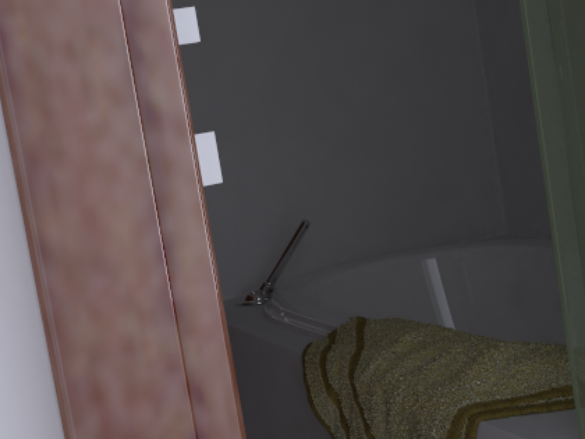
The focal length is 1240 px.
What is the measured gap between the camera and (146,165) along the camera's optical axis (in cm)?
56

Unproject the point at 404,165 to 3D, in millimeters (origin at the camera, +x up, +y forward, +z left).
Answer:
(161, 3647, -332)

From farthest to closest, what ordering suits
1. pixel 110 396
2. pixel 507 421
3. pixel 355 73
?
pixel 355 73, pixel 507 421, pixel 110 396

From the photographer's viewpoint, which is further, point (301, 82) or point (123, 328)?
point (301, 82)

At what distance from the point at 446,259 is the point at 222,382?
2.93m

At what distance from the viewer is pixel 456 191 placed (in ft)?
12.2

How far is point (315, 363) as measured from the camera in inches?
99.9

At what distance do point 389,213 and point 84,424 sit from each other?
310 centimetres

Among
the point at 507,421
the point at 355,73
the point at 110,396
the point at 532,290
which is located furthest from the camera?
the point at 355,73

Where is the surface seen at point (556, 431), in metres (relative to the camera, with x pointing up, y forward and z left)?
(-0.32, 1.88, -0.40)

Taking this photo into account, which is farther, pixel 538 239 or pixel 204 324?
pixel 538 239

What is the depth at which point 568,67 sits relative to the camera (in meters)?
1.68

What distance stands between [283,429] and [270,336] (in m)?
0.22

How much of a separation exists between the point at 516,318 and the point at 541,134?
5.69ft

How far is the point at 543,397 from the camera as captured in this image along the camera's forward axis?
1991 millimetres

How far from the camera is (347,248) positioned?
141 inches

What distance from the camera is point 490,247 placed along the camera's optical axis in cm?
343

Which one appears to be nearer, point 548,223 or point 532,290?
point 532,290

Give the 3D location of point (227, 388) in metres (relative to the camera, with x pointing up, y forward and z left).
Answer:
(-0.08, 0.59, 0.03)

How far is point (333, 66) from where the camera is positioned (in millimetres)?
3543

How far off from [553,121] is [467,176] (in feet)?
6.62

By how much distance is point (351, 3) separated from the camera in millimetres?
3555

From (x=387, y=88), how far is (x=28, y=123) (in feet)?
10.2
